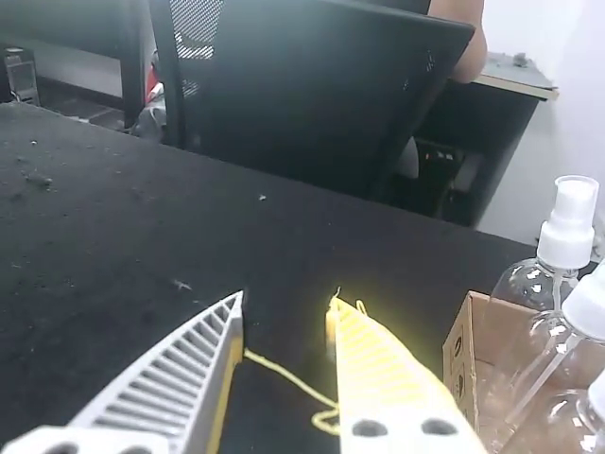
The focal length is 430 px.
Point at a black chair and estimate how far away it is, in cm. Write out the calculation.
Pixel: (312, 85)
Edge pixels: (158, 51), (424, 113)
Size in the image = √((424 − 158)² + (113 − 51)²) = 273 px
True size ≈ 49.0 cm
Distance from the camera = focal length × true size ÷ size in the image = 430 × 49.0 ÷ 273 = 77.2 cm
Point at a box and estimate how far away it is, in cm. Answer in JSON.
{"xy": [465, 345], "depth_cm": 25.5}
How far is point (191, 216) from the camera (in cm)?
40.1
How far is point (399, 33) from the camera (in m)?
0.654
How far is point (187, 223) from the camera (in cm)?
39.0
